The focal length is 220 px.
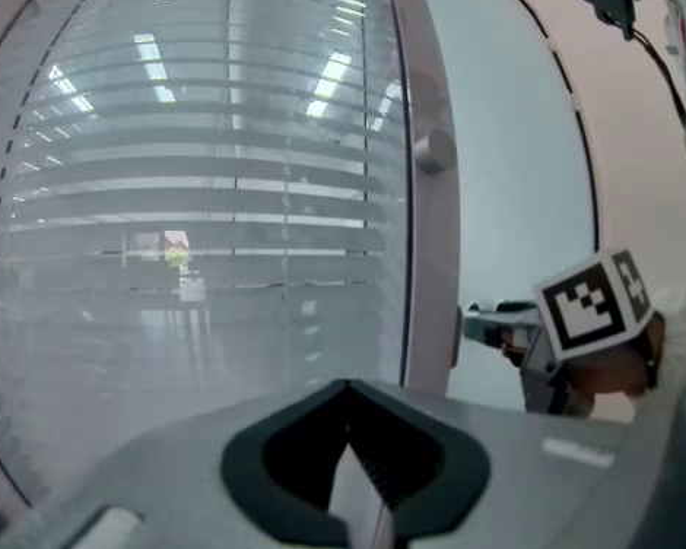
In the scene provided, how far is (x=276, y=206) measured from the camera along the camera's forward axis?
0.410 ft

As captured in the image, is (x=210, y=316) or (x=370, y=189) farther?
(x=370, y=189)

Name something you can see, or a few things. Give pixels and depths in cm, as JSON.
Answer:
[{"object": "small round knob", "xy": [432, 152], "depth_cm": 14.2}]

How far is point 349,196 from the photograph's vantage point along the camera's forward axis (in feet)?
0.47

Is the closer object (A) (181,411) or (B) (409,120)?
(A) (181,411)

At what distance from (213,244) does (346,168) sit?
97mm

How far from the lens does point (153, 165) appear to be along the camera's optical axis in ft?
0.31

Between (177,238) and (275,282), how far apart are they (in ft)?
0.20

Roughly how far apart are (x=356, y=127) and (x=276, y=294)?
127 millimetres

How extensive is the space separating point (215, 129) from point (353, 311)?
14.7 centimetres

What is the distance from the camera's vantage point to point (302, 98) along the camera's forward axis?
0.410 feet

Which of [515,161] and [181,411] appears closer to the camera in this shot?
[181,411]

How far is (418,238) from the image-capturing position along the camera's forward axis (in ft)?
0.51

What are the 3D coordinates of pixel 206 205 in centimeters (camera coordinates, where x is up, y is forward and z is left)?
(3.9, 10.9, 7.7)

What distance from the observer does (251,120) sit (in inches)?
4.49

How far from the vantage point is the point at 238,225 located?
0.12 m

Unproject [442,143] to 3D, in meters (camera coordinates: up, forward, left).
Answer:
(0.098, 0.144, -0.076)

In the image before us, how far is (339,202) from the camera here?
0.14 m
